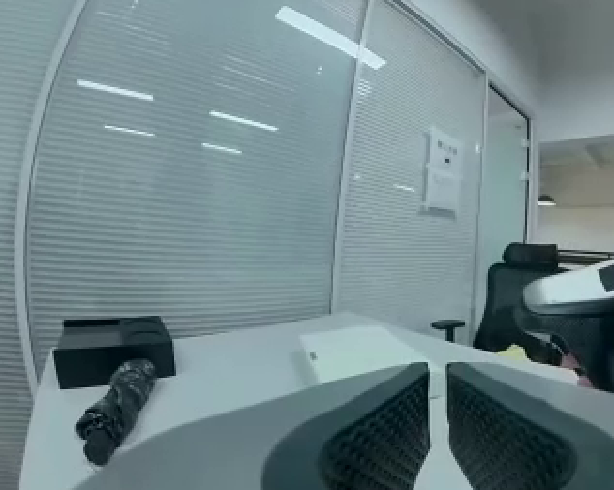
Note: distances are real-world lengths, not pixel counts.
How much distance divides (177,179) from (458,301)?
5.241 feet

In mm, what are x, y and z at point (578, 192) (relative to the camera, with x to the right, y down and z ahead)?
(5228, -1031, 4026)

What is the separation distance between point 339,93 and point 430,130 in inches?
23.20

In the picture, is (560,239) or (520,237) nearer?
(520,237)

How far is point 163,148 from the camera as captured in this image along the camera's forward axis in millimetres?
933

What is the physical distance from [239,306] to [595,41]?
11.344 ft

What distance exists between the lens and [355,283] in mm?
1286

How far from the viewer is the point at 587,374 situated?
134 millimetres

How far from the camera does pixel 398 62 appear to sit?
4.212ft

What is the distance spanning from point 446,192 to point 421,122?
430 millimetres

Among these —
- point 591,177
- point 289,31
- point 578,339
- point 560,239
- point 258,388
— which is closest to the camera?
point 578,339

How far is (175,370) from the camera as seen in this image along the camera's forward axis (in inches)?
25.57

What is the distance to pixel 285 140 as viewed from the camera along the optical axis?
1102 millimetres

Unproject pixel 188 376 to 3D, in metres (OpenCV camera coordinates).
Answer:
(-0.265, 0.275, 0.642)

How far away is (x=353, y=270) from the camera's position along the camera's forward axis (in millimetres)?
1279

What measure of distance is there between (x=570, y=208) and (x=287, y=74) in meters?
6.190

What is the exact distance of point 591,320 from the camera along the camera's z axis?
0.422 feet

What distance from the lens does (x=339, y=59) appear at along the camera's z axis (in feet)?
3.772

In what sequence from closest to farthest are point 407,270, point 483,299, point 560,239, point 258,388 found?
1. point 258,388
2. point 407,270
3. point 483,299
4. point 560,239

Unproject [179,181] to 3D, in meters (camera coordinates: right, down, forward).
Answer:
(-0.411, -0.192, 0.966)

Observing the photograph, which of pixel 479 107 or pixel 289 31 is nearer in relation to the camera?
pixel 289 31

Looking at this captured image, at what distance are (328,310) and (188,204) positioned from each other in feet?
2.141

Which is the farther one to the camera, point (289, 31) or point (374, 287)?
point (374, 287)
